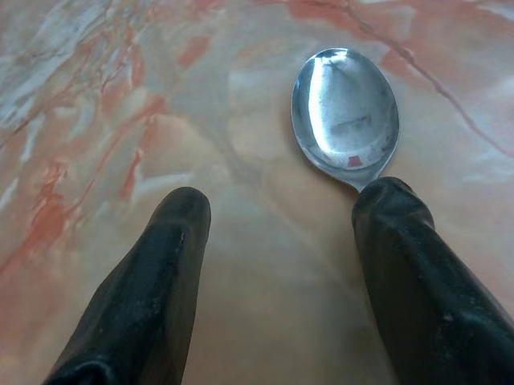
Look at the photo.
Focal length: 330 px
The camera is 117 mm above the work surface.
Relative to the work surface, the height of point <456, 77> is 0 mm.
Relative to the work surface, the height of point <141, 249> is 63 mm.
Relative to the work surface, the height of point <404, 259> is 45 mm.
